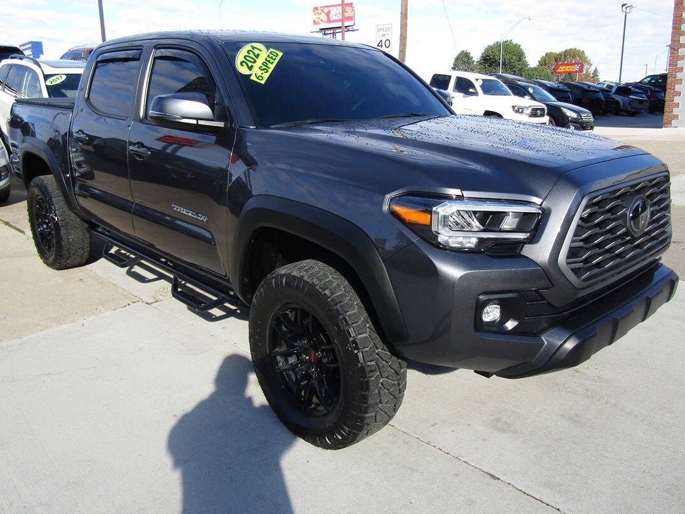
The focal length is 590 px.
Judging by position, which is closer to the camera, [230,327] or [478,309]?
[478,309]

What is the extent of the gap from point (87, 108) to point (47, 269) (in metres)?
1.75

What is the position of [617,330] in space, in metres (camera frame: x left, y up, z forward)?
(-1.13, -0.30, 2.41)

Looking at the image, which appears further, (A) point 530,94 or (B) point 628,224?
(A) point 530,94

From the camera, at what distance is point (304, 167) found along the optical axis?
8.52 ft

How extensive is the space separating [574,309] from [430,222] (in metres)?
0.72

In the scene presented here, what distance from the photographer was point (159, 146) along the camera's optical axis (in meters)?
3.45

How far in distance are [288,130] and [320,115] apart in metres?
0.37

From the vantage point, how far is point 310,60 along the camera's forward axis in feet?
11.4

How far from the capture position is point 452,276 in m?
2.12

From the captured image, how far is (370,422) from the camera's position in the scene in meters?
2.46

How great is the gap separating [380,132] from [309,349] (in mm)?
1089

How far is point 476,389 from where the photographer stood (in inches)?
127

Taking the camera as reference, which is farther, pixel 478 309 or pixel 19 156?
pixel 19 156

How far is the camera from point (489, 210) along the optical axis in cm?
218

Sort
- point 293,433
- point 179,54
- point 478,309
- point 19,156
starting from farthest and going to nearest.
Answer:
point 19,156, point 179,54, point 293,433, point 478,309

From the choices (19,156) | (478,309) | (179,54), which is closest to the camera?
(478,309)

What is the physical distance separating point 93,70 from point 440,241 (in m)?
3.55

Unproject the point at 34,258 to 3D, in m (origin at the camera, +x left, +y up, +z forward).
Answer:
(2.95, -0.01, 5.72)

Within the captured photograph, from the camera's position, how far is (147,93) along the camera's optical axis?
3716 millimetres

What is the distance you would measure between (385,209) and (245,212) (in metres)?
0.84

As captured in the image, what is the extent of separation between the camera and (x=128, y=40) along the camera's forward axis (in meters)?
4.07

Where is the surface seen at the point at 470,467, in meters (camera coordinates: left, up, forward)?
(-0.56, -0.91, 2.58)
